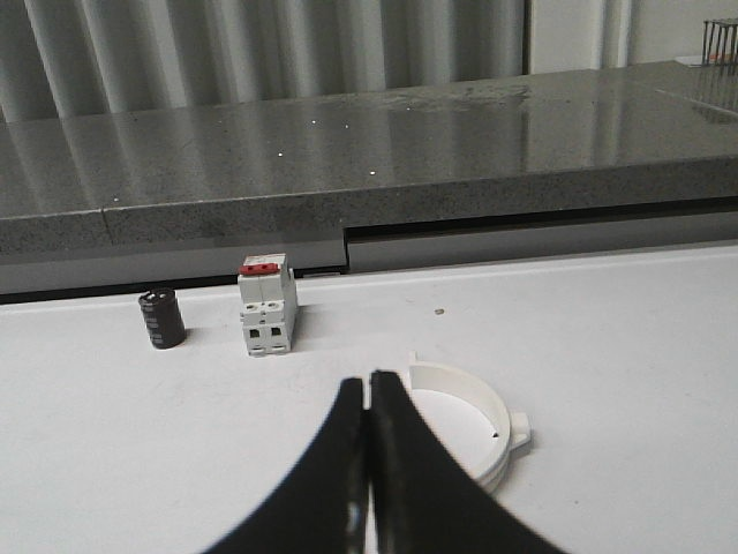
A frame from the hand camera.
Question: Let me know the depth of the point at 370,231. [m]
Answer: It's about 0.597 meters away.

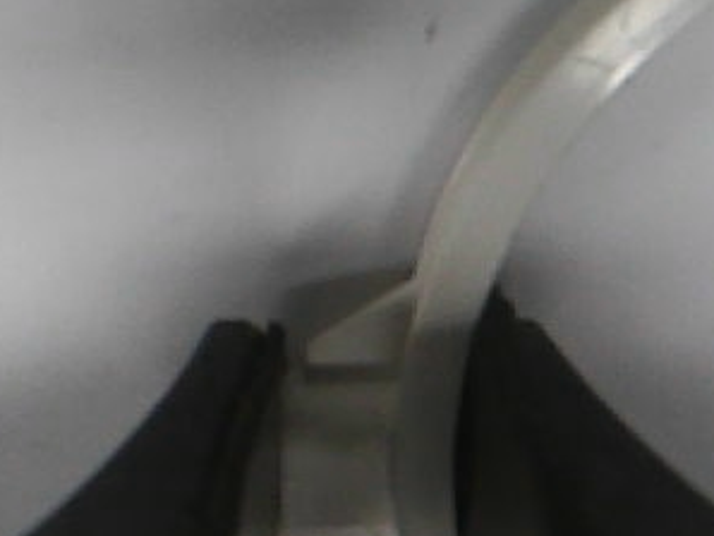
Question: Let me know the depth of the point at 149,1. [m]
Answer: It's about 0.118 meters away.

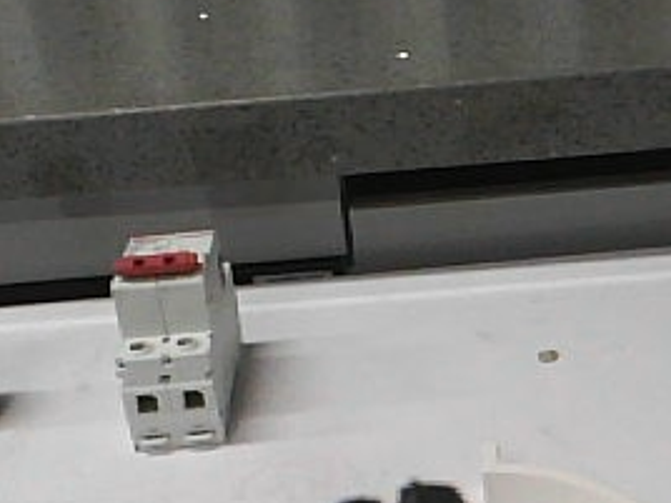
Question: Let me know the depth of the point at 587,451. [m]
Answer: It's about 0.448 meters away.

